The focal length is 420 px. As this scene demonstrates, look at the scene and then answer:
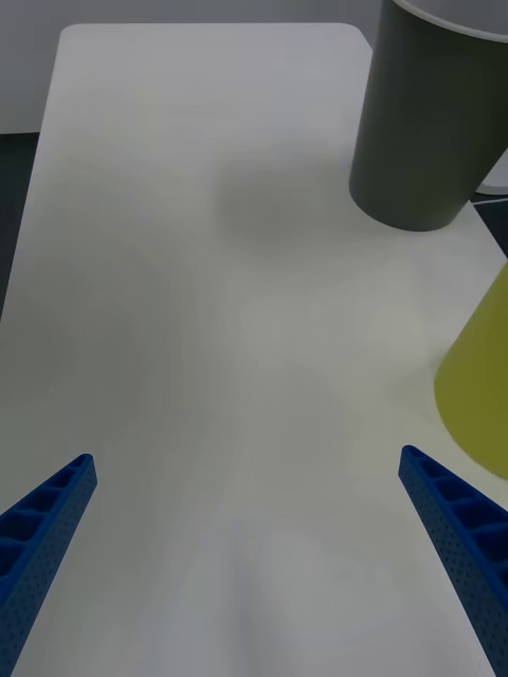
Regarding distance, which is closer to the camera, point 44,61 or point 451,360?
point 451,360

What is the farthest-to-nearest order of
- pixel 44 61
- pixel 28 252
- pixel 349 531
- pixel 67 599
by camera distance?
pixel 44 61 → pixel 28 252 → pixel 349 531 → pixel 67 599

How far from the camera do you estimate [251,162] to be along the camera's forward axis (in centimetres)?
59.5

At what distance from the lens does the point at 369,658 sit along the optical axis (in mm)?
302

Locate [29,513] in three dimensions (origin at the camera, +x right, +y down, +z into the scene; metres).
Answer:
(-0.065, 0.051, 0.122)

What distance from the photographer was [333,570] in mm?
326

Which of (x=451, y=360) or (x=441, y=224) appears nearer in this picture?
(x=451, y=360)

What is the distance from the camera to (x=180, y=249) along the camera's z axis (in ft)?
1.598

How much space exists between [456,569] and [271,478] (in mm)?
243

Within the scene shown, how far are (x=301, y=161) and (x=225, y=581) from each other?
544mm

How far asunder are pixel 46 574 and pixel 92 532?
0.227m

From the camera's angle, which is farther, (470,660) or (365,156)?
(365,156)

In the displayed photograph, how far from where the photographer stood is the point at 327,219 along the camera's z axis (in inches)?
21.51

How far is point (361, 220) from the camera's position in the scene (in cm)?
55.3

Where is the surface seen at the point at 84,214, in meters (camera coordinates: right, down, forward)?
(-0.199, -0.153, 0.497)

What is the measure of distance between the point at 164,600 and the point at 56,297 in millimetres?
297

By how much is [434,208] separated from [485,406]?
0.278 m

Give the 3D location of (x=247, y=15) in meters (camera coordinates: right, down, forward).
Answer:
(-0.010, -1.234, 1.551)

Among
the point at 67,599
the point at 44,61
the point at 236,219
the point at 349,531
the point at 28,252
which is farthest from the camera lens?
the point at 44,61

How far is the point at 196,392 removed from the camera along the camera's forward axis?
392 millimetres

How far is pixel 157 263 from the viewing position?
470 millimetres

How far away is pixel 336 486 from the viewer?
0.362 meters

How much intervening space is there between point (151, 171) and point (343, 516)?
0.482 metres
